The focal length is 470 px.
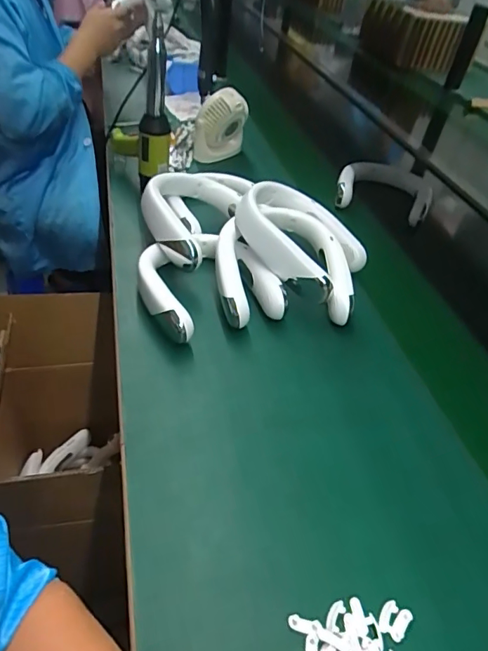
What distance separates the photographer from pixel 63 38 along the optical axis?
46.15 inches

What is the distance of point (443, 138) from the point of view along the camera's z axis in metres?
2.057

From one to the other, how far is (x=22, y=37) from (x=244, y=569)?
980 mm

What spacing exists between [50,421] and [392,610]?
0.878 meters

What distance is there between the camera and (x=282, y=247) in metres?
0.678

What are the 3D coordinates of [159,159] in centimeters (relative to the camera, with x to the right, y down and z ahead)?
(-16.2, -31.9, 89.3)

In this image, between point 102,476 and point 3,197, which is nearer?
point 102,476

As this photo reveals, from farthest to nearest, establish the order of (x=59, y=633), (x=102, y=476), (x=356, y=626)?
(x=102, y=476)
(x=356, y=626)
(x=59, y=633)

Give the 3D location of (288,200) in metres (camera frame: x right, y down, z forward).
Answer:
(0.073, -0.208, 0.784)

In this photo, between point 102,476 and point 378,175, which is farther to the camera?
point 378,175

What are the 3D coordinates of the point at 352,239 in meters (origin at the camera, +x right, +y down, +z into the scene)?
(0.182, -0.146, 0.798)

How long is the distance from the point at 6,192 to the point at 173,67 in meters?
0.655

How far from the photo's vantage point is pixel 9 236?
1.216 metres

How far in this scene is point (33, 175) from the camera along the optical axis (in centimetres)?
109.8

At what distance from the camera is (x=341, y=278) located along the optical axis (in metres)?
0.695

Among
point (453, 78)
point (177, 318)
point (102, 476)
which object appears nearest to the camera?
point (177, 318)

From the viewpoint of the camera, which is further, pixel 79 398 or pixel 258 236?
pixel 79 398

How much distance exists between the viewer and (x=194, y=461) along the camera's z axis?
505 mm

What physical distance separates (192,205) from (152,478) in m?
0.536

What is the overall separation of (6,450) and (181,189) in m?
0.719

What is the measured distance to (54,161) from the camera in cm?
114.2

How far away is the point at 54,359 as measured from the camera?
102.9cm

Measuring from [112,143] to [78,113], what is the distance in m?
0.208
